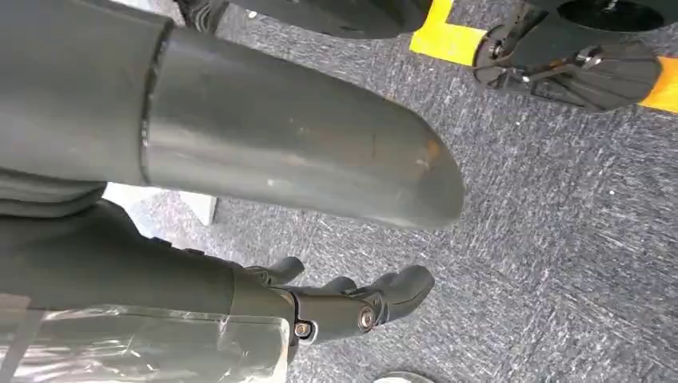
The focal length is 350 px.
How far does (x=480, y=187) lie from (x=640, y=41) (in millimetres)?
294

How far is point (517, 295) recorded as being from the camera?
601 millimetres

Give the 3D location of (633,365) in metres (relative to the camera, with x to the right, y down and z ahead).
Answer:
(0.428, 0.251, 0.499)

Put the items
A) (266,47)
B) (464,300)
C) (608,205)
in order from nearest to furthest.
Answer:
1. (608,205)
2. (464,300)
3. (266,47)

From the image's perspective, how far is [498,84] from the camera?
58.0 cm

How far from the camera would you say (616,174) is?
1.614 feet

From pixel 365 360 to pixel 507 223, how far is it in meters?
0.502

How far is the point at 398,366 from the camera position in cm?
79.0

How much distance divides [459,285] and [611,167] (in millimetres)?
324

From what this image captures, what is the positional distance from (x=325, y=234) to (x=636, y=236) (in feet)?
2.109

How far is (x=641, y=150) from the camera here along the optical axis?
471 mm

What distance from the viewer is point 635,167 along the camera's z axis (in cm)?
47.7

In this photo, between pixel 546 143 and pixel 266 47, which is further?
pixel 266 47

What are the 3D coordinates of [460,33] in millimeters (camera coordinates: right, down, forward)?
(224, -297, 635)

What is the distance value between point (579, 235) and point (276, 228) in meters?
0.792

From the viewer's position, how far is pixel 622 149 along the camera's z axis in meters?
0.484

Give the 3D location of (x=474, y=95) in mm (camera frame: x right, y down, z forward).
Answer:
(244, -179, 624)

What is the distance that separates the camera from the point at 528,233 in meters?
0.579

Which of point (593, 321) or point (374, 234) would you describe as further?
point (374, 234)

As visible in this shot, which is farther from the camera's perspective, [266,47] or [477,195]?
[266,47]

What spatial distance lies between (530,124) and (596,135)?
0.305 ft

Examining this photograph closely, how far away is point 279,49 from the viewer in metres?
0.981

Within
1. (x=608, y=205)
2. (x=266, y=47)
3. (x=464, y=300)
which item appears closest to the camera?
(x=608, y=205)
